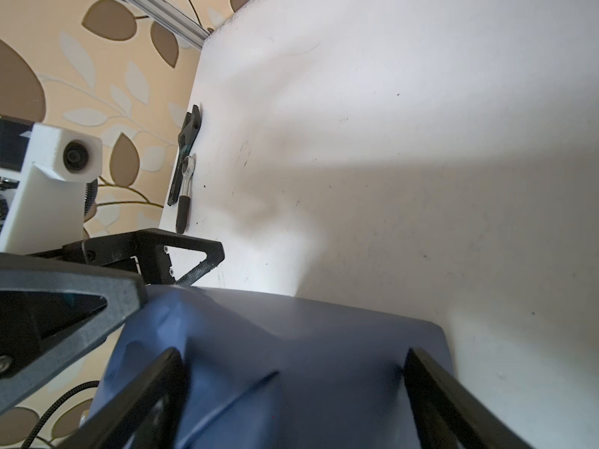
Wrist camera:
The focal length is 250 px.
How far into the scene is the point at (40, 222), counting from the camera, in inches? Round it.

6 in.

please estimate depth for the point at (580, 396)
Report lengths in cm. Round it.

11 cm.

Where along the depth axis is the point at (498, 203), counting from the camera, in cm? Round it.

14 cm.

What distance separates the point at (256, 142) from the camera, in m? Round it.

0.34 m.

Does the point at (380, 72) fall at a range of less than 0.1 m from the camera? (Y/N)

N.

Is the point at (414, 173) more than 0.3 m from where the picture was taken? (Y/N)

N.

